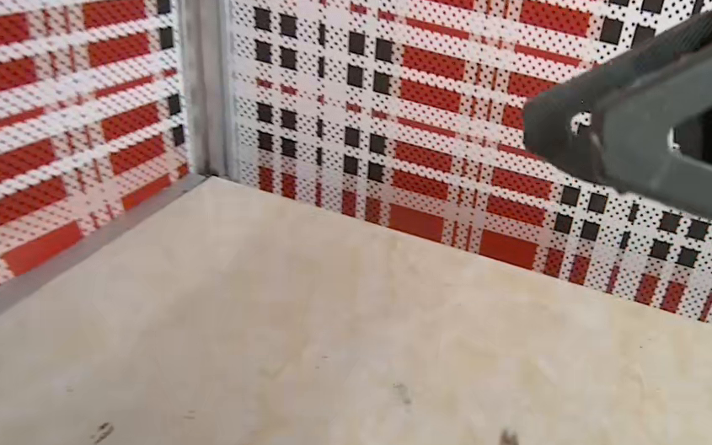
Can you measure the surface at column 614, row 246 to the surface at column 686, row 399?
1. 9 cm
2. 20 cm
=> 2
How far away does the surface at column 686, row 399 sit from the point where this was shot?
1. 4 cm
2. 43 cm
3. 9 cm
4. 20 cm
=> 2
Depth estimate for the surface at column 156, row 64, please.
1. 98 cm
2. 65 cm
=> 2
